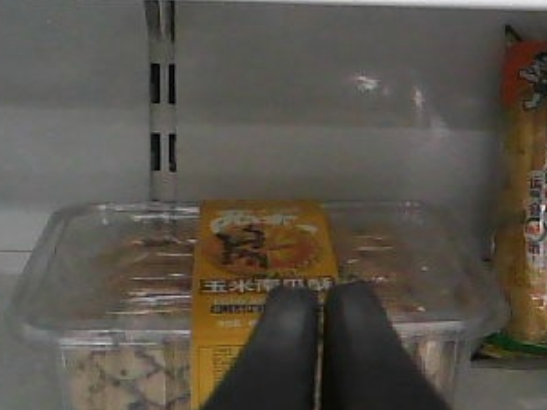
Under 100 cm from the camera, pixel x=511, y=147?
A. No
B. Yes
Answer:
B. Yes
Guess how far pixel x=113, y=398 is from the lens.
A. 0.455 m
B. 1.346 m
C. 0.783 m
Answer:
A. 0.455 m
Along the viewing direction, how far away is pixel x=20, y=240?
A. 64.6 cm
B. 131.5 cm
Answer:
A. 64.6 cm
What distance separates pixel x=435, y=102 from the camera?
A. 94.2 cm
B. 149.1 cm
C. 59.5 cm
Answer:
C. 59.5 cm
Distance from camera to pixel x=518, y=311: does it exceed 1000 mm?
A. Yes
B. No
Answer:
B. No
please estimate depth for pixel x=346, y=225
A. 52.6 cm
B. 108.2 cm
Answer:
A. 52.6 cm
